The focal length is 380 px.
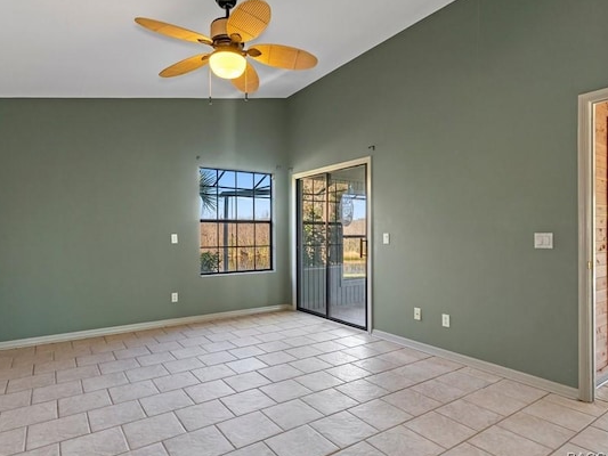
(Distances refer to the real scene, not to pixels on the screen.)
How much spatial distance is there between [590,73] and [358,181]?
2.47m

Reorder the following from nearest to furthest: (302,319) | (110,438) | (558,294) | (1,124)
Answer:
(110,438) < (558,294) < (1,124) < (302,319)

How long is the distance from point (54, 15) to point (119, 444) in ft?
9.78

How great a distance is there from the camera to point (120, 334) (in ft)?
14.8

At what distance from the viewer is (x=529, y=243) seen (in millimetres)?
3135

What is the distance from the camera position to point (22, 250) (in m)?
4.06

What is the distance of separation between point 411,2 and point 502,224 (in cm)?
218

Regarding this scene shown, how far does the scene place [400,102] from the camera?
416cm

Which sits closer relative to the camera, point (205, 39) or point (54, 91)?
point (205, 39)

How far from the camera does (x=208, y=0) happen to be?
289cm

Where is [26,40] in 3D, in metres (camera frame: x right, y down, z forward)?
(-2.24, -1.51, 2.96)

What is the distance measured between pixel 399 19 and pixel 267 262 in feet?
11.9

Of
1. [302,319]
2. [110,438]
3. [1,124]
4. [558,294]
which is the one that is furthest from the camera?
[302,319]

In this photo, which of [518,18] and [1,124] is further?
[1,124]

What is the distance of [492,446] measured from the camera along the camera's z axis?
2252 mm

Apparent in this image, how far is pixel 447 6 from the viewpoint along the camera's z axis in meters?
3.66

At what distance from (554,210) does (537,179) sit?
273 mm

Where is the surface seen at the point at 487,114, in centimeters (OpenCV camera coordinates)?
(160, -99, 340)

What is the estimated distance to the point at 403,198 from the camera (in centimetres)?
417

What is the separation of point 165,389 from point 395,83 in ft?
12.4

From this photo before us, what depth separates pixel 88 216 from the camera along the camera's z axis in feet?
14.5

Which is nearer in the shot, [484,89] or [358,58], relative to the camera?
[484,89]

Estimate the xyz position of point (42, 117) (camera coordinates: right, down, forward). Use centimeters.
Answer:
(-296, -125, 416)
